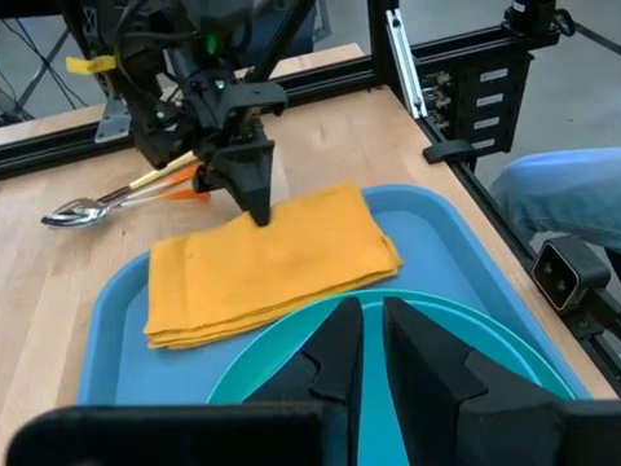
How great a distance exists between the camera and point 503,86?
654 millimetres

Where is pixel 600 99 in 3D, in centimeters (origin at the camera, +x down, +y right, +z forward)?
(-61.4, 133.1, 185.1)

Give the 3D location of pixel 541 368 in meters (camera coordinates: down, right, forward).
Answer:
(0.085, 0.145, 0.254)

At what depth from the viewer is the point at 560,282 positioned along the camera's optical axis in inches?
12.29

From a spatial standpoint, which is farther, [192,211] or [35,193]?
[35,193]

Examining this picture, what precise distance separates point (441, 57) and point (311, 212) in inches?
14.37

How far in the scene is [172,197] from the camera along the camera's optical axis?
20.46 inches

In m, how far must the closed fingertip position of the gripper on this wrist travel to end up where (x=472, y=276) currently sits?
0.268

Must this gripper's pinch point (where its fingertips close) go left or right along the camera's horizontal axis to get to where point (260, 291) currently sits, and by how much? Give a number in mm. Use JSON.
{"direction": "left", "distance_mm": 60}

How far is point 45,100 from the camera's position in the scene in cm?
286.5

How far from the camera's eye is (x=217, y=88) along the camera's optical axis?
366 mm

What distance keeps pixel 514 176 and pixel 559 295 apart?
0.591 meters

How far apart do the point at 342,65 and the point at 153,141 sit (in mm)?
383

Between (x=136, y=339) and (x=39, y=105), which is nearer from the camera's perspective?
(x=136, y=339)

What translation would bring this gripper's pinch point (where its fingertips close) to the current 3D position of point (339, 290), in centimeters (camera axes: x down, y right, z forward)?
(3.1, 1.2, 26.6)

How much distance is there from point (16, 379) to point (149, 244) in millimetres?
171

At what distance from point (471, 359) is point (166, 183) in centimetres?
52.3

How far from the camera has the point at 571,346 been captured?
1.009 feet

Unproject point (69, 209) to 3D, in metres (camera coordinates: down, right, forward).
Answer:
(-0.028, -0.279, 0.495)

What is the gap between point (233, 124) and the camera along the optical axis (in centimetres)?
37.0

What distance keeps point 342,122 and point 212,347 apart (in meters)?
0.358

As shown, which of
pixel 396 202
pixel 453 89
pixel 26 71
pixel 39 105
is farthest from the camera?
pixel 26 71

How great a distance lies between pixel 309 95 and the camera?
628 mm

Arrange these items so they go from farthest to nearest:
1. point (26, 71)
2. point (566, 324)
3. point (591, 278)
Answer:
point (26, 71), point (566, 324), point (591, 278)

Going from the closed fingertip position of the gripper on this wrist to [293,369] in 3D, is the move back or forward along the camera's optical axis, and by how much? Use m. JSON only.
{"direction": "back", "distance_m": 0.041}

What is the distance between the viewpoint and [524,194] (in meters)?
0.815

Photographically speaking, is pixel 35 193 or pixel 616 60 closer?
pixel 35 193
